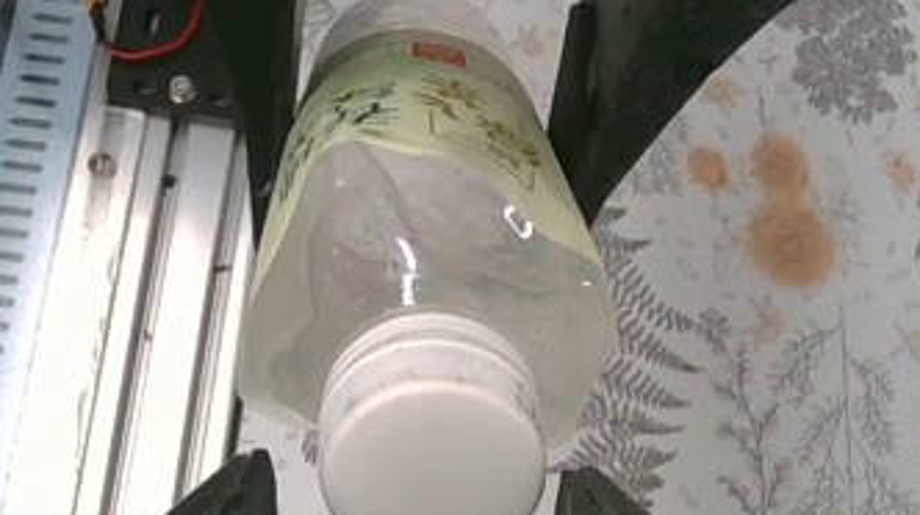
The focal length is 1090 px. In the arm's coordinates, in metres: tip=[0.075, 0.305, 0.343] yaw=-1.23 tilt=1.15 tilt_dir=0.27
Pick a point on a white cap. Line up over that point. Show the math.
White cap: pixel (430, 436)
Where the gripper would land: (413, 487)
Gap right in the image: about 0.000 m
Gap up in the image: about 0.004 m
Image right, in the arm's axes = (cos(yaw), sin(yaw)) = (cos(-1.23), sin(-1.23)) = (0.334, -0.942)
Image up, in the arm's axes = (-sin(yaw), cos(yaw)) = (0.942, 0.334)
Move = gap right * image right + gap up * image up = 0.000 * (0.334, -0.942) + 0.004 * (0.942, 0.334) = (0.004, 0.001) m
New position = tip + move = (0.075, 0.305) + (0.004, 0.001) = (0.079, 0.306) m
Length of the move = sqrt(0.004^2 + 0.001^2) = 0.004 m
Lined up to begin with (within 0.02 m)? 0.004 < 0.02, so yes
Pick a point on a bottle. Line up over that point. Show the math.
Bottle: pixel (381, 192)
Where the gripper would land: (413, 487)
Gap right in the image: about -0.004 m
Gap up in the image: about 0.047 m
Image right, in the arm's axes = (cos(yaw), sin(yaw)) = (cos(-1.23), sin(-1.23)) = (0.334, -0.942)
Image up, in the arm's axes = (-sin(yaw), cos(yaw)) = (0.942, 0.334)
Move = gap right * image right + gap up * image up = -0.004 * (0.334, -0.942) + 0.047 * (0.942, 0.334) = (0.043, 0.019) m
New position = tip + move = (0.075, 0.305) + (0.043, 0.019) = (0.118, 0.324) m
Length of the move = sqrt(0.043^2 + 0.019^2) = 0.047 m
Lined up to begin with (within 0.02 m)? 0.047 >= 0.02, so no
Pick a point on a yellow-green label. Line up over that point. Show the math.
Yellow-green label: pixel (400, 89)
Where the gripper would land: (413, 487)
Gap right in the image: about 0.002 m
Gap up in the image: about 0.080 m
Image right, in the arm's axes = (cos(yaw), sin(yaw)) = (cos(-1.23), sin(-1.23)) = (0.334, -0.942)
Image up, in the arm's axes = (-sin(yaw), cos(yaw)) = (0.942, 0.334)
Move = gap right * image right + gap up * image up = 0.002 * (0.334, -0.942) + 0.080 * (0.942, 0.334) = (0.076, 0.025) m
New position = tip + move = (0.075, 0.305) + (0.076, 0.025) = (0.151, 0.330) m
Length of the move = sqrt(0.076^2 + 0.025^2) = 0.080 m
Lined up to begin with (within 0.02 m)? 0.080 >= 0.02, so no
